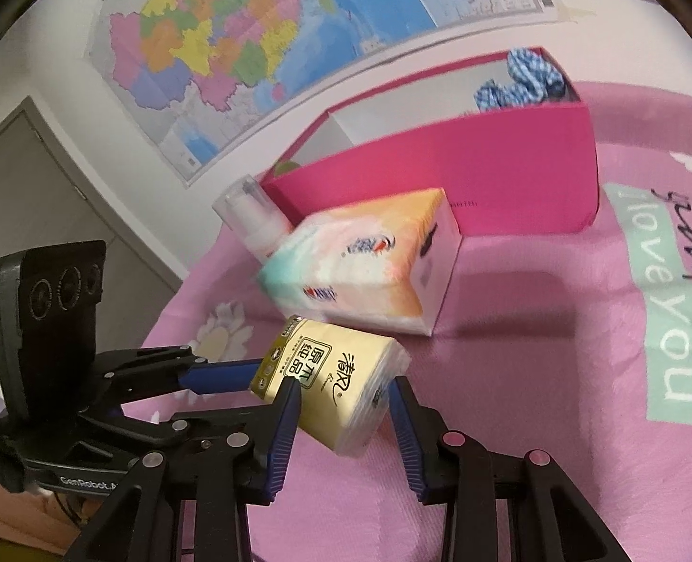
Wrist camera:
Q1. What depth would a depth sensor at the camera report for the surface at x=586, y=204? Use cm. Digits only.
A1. 13.1

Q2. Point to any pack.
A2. x=335, y=384

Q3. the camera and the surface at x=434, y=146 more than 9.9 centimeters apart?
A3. yes

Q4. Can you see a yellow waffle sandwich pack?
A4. no

